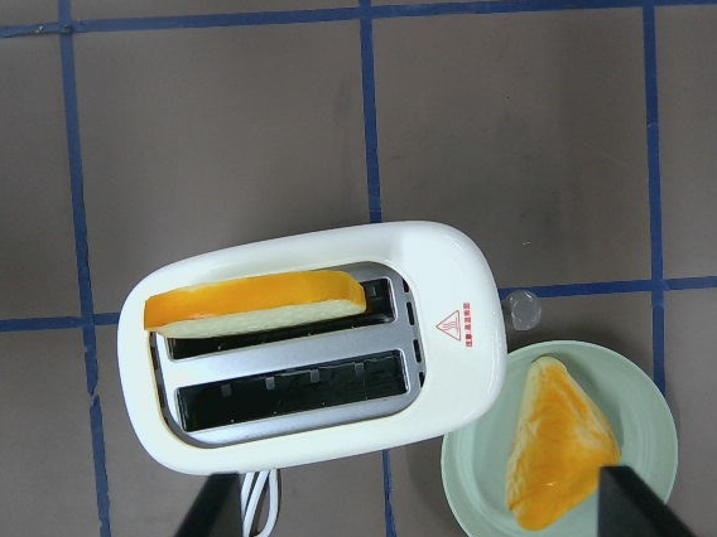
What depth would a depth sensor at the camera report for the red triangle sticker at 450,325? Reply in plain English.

The distance between the lens and the red triangle sticker at 450,325 is 33.1 cm.

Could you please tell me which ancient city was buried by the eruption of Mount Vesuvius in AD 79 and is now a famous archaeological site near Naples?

The city was Pompeii.

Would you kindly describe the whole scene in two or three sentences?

A brownish-grey surface is divided into a grid by blue lines, and a white two-slot toaster sits on it with bread in its upper slot and the lower slot empty. To the lower right is a pale green plate with a golden-brown piece of bread on it, and a small clear object lies near the toaster. Dark, blurry gripper tips show at the bottom edge.

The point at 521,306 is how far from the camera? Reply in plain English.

The distance from the camera to the point at 521,306 is 35.3 cm.

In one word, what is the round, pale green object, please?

Plate

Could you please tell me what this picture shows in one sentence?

It shows a white two-slot toaster with a piece of bread in one slot, next to a pale green plate holding another piece of bread, seen from above.

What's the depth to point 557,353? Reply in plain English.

Point 557,353 is at a depth of 49.1 cm.

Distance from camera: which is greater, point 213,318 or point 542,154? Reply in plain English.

In terms of distance to the camera, between point 213,318 and point 542,154 the larger belongs to point 542,154.

